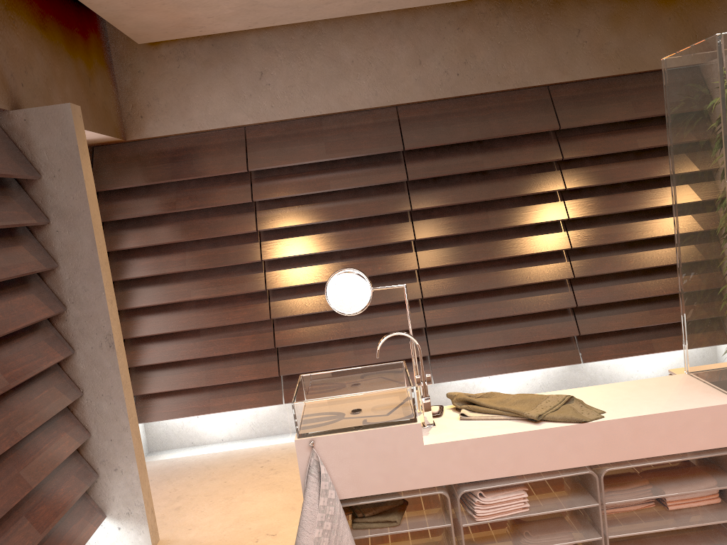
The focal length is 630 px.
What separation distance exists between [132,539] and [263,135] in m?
2.42

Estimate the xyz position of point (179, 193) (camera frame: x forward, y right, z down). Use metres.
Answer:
(3.98, -1.16, -0.50)

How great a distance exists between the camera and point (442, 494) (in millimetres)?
2133

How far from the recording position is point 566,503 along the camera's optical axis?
7.15 ft

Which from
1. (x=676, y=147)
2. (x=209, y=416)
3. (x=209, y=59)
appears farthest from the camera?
(x=209, y=416)

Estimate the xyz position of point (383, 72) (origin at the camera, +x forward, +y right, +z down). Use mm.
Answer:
(3940, 122, -1255)

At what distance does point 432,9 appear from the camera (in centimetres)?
390

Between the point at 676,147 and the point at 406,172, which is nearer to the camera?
the point at 676,147

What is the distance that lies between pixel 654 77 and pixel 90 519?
404cm

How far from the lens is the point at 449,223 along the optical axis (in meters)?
4.02

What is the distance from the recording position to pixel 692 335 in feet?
7.75

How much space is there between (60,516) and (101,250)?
1.08 meters

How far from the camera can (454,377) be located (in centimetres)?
410

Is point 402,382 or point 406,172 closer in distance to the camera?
point 402,382

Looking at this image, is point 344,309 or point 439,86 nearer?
point 344,309

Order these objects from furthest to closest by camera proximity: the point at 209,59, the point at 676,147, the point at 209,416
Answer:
1. the point at 209,416
2. the point at 209,59
3. the point at 676,147

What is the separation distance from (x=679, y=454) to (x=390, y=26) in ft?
9.57

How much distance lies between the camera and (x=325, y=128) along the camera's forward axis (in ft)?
13.1

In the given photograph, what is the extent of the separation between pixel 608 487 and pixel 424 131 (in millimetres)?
2431

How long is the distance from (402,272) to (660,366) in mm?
1898

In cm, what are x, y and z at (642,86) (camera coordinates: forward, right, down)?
(401, 177, -118)

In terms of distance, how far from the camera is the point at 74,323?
272 centimetres

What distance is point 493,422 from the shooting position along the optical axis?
2.22 m
